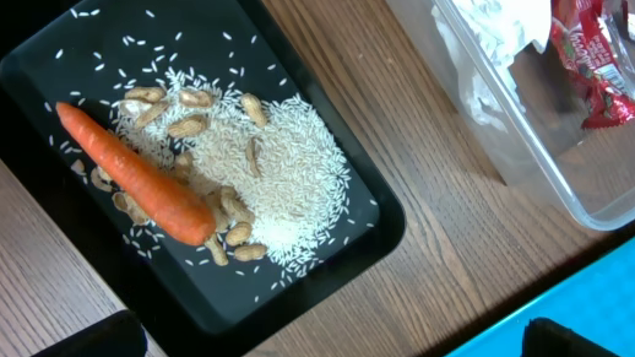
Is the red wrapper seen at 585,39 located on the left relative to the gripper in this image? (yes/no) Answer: No
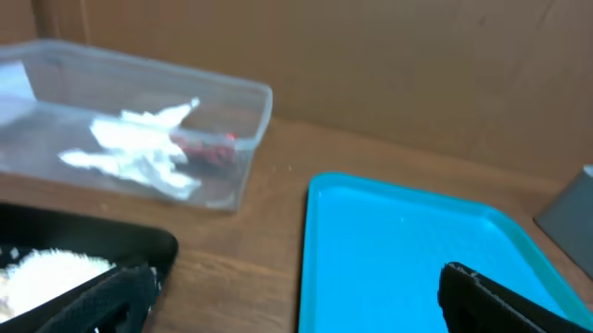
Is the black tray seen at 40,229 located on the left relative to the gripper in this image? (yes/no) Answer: Yes
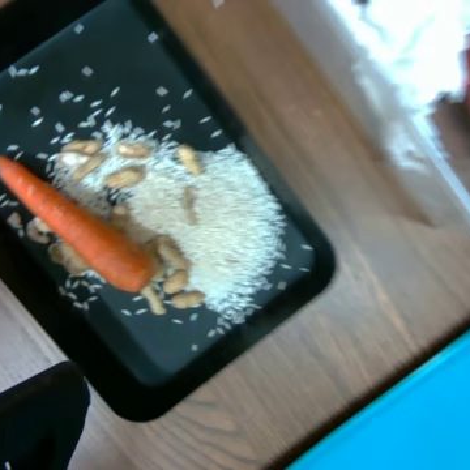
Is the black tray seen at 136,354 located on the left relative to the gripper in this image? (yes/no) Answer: Yes
